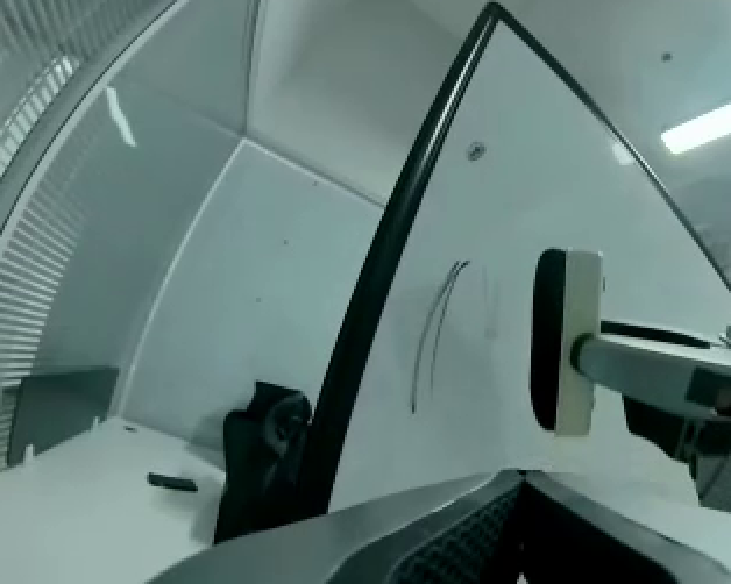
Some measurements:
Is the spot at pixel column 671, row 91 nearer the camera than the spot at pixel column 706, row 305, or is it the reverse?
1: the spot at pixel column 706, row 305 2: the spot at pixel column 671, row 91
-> 1: the spot at pixel column 706, row 305
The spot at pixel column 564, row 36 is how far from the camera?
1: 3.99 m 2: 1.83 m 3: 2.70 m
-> 2: 1.83 m
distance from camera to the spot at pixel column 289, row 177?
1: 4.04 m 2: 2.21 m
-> 2: 2.21 m
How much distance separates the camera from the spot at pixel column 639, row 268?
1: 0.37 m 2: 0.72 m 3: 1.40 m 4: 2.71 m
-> 1: 0.37 m
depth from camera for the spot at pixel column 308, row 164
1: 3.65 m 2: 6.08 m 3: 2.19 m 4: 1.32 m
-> 3: 2.19 m
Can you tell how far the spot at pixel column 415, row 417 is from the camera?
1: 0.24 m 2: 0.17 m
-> 1: 0.24 m
